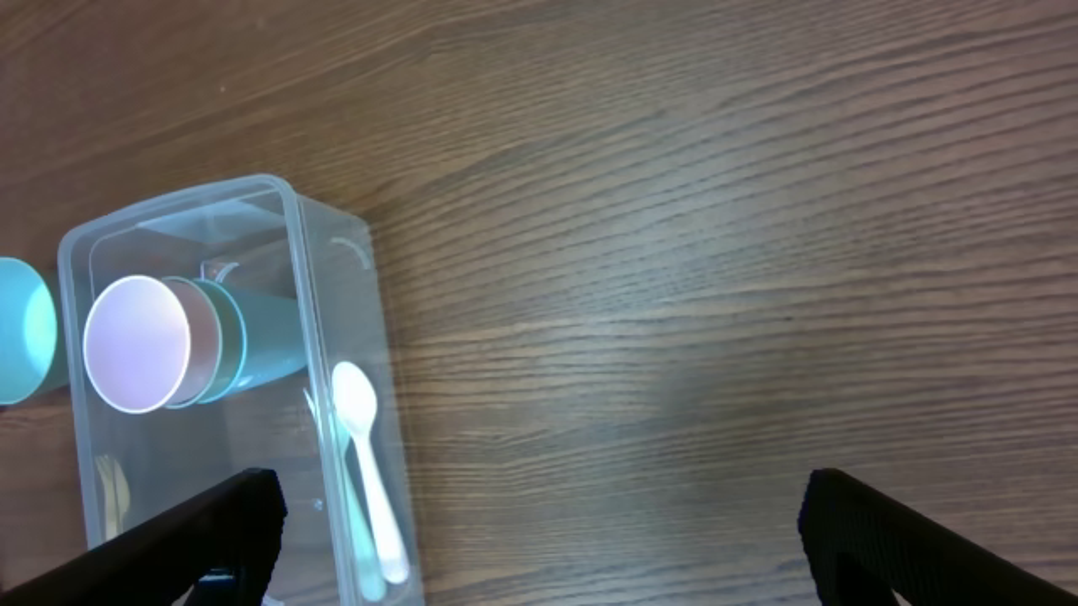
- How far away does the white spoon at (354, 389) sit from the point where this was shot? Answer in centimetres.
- 38.7 cm
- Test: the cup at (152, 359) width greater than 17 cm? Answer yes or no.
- no
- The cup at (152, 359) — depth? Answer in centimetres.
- 29.5 cm
